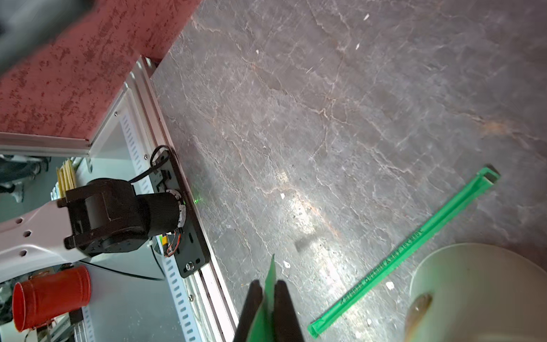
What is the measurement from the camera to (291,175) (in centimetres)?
29.9

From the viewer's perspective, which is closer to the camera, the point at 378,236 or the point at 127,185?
the point at 378,236

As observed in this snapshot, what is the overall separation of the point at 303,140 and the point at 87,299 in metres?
0.659

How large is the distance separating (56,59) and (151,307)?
45.6cm

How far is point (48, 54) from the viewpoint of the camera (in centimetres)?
40.4

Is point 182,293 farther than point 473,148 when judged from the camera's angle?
Yes

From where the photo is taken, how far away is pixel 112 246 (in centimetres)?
29.3

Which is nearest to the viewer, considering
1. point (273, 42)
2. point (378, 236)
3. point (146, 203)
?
point (378, 236)

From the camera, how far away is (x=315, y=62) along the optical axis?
0.921 feet

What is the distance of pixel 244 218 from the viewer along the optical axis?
0.340 metres

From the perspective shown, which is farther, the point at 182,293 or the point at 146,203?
the point at 182,293

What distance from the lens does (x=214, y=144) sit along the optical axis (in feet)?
1.216

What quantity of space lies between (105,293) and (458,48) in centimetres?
73.8

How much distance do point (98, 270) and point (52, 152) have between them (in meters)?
0.282

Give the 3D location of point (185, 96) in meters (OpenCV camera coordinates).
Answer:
(-0.153, -0.121, 0.408)

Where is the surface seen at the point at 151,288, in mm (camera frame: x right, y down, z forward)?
(-231, 207, 454)

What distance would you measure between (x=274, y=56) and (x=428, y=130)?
0.200 m

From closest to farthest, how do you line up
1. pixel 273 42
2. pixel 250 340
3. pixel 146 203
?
pixel 250 340 < pixel 273 42 < pixel 146 203

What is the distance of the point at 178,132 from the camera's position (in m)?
0.418

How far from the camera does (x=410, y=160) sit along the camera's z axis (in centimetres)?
23.1

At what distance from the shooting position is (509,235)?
19.5cm

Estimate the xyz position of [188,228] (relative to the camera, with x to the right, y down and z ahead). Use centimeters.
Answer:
(-13.8, 8.7, 38.8)

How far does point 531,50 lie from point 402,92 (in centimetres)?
9.2
